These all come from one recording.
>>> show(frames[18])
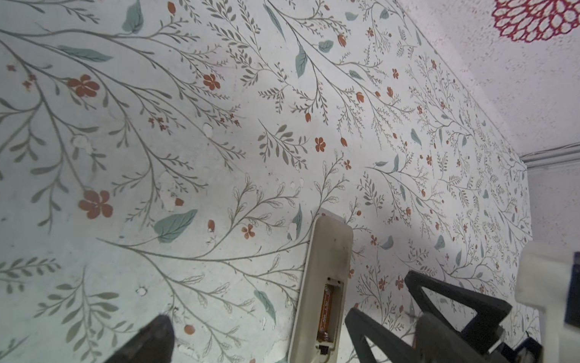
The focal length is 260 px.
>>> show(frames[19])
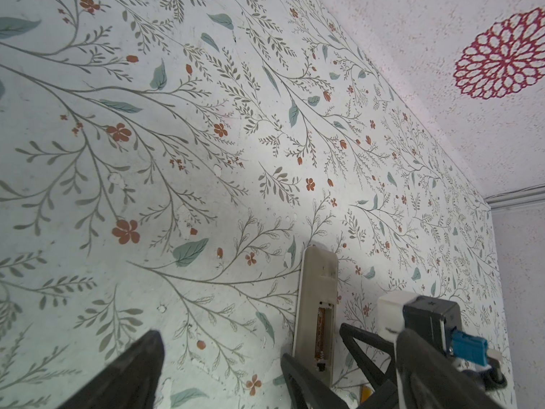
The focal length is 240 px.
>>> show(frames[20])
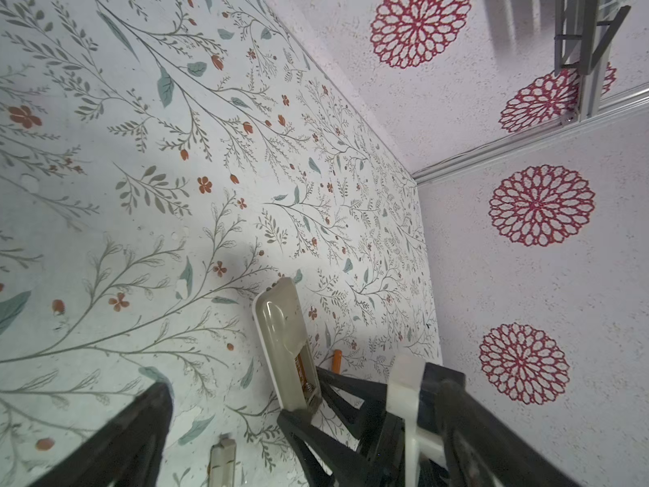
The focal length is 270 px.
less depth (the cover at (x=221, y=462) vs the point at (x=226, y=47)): the cover at (x=221, y=462)
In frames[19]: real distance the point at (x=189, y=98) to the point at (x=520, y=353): 930 millimetres
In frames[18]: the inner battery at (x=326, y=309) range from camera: 235 millimetres
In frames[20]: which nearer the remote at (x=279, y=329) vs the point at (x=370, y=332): the remote at (x=279, y=329)
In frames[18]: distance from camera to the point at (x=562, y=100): 577 millimetres
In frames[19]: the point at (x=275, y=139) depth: 296 millimetres
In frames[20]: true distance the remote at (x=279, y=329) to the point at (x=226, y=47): 321 millimetres
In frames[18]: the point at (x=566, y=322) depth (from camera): 127 millimetres
